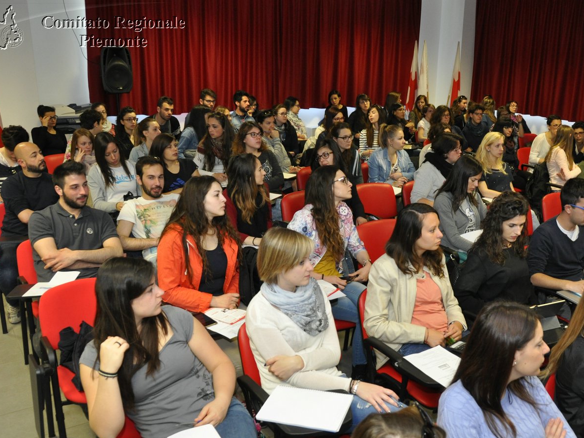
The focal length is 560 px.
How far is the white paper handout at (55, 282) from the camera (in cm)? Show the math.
Opposite edges: (23, 296), (78, 271)
Physical size ≈ 34.5 cm
Apparent size = √((78 - 23)² + (296 - 271)²) = 60 px
Depth = focal length · physical size / apparent size = 560 · 34.5 / 60 = 322.0 cm
